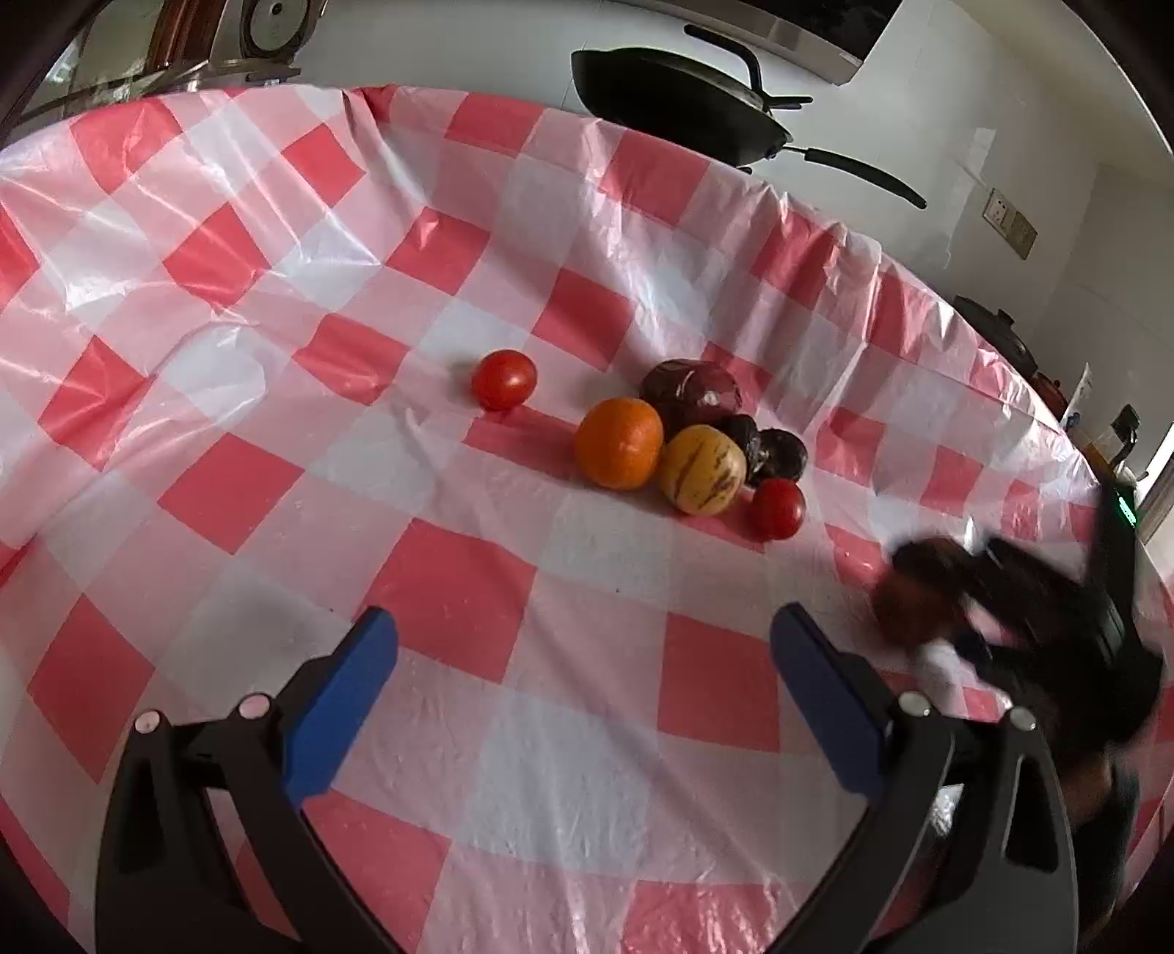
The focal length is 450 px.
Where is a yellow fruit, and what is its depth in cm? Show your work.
Position in the image: (703, 465)
Opposite edges: (669, 441), (733, 499)
Apparent span = √((733 - 669)² + (499 - 441)²) = 86 px
Actual span ≈ 4.2 cm
Distance from the camera = focal length × actual span / apparent span = 450 × 4.2 / 86 = 22.0 cm
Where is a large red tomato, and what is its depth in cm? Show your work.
Position in the image: (507, 376)
Opposite edges: (472, 380), (536, 380)
Apparent span = 536 - 472 = 64 px
Actual span ≈ 3.5 cm
Distance from the camera = focal length × actual span / apparent span = 450 × 3.5 / 64 = 24.6 cm
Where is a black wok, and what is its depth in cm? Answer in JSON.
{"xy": [658, 111], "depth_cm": 38.5}
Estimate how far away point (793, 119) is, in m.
0.558
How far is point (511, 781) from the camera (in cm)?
11.4
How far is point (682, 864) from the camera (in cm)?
10.4
